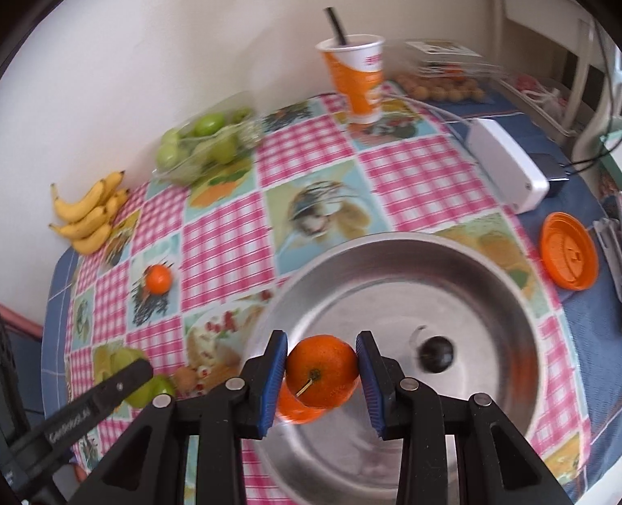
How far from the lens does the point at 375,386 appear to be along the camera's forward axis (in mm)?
78

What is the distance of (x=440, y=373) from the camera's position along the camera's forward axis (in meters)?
0.16

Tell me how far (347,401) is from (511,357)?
0.14 m

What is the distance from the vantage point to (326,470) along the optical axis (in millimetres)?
140

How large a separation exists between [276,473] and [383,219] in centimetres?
23.9

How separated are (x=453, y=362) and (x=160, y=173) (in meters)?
0.42

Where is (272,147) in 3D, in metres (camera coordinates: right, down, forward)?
(-0.056, -0.153, 0.336)

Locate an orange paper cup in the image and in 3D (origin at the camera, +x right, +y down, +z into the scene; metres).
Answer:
(357, 79), at (0.053, -0.212, 0.246)

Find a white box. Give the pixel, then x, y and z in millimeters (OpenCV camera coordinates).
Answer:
(507, 164), at (197, -94, 184)

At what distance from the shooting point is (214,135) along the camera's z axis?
30.4 cm

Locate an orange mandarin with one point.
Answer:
(322,369)

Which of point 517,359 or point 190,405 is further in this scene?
point 517,359

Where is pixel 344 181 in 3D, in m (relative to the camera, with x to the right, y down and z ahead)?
(0.036, -0.078, 0.265)

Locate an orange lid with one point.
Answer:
(568,256)

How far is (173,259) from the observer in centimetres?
29.0

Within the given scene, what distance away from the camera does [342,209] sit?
25.0 centimetres

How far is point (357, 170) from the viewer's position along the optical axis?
267 mm

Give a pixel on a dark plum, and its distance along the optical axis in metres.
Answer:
(436,355), 0.146 metres

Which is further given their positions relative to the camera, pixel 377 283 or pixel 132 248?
pixel 132 248

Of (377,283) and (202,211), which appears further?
(202,211)

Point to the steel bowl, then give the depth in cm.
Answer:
(456, 278), 17.5 cm

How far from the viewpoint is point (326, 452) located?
0.491 feet

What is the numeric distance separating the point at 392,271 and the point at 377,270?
13mm
